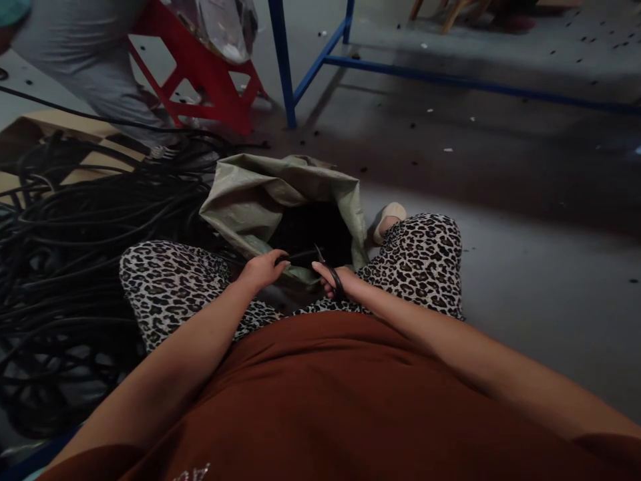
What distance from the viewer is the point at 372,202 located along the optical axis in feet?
2.842

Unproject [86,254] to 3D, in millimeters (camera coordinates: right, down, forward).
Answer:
(-660, 54, 572)

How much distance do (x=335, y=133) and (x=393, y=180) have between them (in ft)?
1.359

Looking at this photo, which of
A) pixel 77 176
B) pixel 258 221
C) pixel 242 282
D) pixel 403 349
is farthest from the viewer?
pixel 77 176

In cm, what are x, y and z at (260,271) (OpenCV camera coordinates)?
(-11.2, 7.7, 38.9)

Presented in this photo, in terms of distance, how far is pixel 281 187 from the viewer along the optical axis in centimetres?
52.0

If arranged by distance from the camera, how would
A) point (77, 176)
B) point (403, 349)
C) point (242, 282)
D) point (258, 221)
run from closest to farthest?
point (403, 349), point (242, 282), point (258, 221), point (77, 176)

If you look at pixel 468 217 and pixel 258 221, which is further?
pixel 468 217

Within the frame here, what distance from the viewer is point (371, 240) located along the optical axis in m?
0.810

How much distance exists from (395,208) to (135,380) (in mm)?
860

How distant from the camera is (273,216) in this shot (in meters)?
0.626

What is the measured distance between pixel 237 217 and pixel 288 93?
75.4 centimetres

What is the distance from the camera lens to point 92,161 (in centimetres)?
78.6

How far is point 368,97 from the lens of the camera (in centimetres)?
106.0

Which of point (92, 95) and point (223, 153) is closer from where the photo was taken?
point (92, 95)

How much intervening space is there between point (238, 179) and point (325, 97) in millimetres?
1020

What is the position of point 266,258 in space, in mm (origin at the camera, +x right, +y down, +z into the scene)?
(-108, 47, 411)

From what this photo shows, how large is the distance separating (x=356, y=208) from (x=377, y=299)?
30.1 cm

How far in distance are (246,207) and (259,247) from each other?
16.5 cm

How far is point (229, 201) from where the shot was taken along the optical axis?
0.491m

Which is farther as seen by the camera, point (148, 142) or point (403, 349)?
point (148, 142)

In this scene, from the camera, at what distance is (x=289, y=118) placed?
928 mm

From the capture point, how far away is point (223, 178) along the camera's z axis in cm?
47.2
